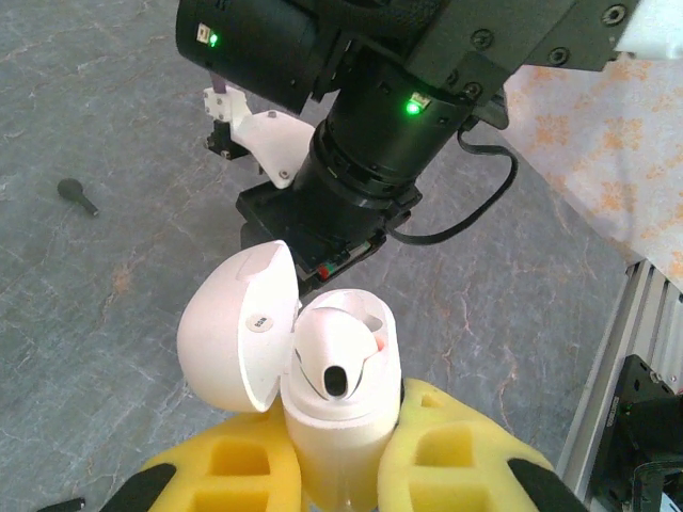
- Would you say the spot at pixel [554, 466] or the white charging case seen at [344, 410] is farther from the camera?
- the spot at pixel [554, 466]
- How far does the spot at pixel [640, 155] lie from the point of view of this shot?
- 58.5 centimetres
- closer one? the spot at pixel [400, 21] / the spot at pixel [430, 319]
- the spot at pixel [400, 21]
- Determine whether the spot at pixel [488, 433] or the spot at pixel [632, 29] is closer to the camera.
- the spot at pixel [488, 433]
